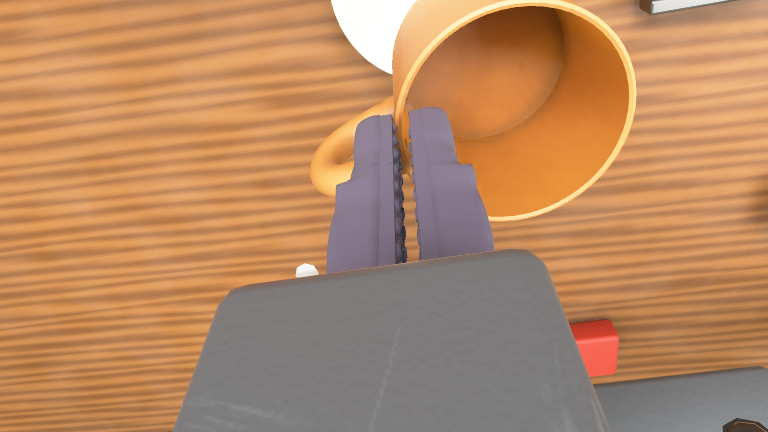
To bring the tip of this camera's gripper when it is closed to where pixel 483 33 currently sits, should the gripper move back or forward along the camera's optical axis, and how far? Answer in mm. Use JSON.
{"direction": "forward", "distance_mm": 32}

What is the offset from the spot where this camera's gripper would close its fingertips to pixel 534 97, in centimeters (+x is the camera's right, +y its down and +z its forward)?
(5.2, -2.2, 4.7)

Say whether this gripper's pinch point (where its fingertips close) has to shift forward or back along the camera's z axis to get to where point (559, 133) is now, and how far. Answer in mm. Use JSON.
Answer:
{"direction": "forward", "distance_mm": 30}

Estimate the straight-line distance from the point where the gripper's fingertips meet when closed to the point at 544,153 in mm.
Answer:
60

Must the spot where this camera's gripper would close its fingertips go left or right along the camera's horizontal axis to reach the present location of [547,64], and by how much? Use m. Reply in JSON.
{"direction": "right", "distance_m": 0.055}

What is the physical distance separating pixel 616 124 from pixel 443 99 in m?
0.068

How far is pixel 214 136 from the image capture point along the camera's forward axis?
393 mm

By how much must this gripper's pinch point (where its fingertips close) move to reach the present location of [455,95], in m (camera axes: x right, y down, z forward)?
(0.021, -0.022, 0.045)

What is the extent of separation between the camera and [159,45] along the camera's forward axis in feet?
1.173

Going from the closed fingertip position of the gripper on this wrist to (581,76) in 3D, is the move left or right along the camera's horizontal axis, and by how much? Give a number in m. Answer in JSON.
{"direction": "right", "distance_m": 0.062}

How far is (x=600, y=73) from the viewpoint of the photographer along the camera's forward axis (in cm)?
17.4

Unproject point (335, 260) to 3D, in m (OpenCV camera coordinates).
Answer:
(-0.009, 0.009, 0.107)

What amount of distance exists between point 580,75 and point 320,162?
0.095 meters

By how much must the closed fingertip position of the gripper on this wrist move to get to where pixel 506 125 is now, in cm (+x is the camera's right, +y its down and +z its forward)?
(4.3, -1.2, 5.3)

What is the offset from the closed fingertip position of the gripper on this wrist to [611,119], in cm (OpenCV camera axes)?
(6.4, -0.6, 0.3)

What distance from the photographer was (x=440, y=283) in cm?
4.8

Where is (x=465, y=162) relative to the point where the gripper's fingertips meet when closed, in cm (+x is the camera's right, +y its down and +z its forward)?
(2.4, 0.4, 3.9)

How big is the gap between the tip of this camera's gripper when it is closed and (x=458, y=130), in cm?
5.9

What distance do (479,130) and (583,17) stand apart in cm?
8.0

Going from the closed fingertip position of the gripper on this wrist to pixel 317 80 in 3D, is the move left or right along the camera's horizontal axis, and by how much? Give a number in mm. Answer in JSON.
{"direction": "left", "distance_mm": 51}
